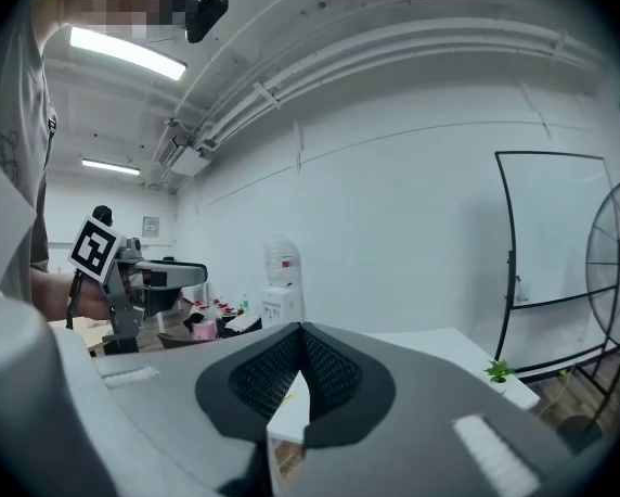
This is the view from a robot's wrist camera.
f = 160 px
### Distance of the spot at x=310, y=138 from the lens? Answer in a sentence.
The spot at x=310, y=138 has a depth from the camera of 1.51 m.

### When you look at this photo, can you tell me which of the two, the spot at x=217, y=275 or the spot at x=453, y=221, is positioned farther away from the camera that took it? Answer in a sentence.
Seen from the camera, of the spot at x=217, y=275 and the spot at x=453, y=221 the further one is the spot at x=217, y=275.

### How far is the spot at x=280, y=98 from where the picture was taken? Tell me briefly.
The spot at x=280, y=98 is at a depth of 1.24 m.

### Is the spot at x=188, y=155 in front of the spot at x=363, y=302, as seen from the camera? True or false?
False.

